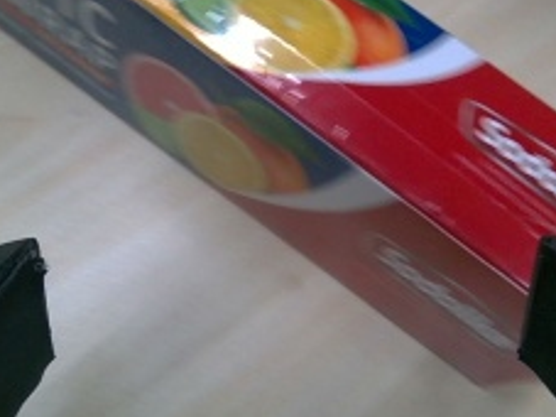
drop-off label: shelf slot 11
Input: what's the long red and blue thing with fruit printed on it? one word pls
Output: Box
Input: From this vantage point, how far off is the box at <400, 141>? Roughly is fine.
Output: The camera is 127mm from the box at <400, 141>.
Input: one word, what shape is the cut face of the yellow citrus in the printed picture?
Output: Round
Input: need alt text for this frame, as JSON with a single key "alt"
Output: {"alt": "A long red and dark blue box with citrus fruit pictures lying diagonally on a pale surface, with black gripper fingers at the left and right edges"}
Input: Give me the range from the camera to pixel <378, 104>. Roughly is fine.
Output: I'd estimate 129mm.
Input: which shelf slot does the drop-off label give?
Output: The label gives shelf slot 11.
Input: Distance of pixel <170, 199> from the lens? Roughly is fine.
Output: It's roughly 162mm from the lens.
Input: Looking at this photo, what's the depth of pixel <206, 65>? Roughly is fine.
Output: Roughly 127mm.
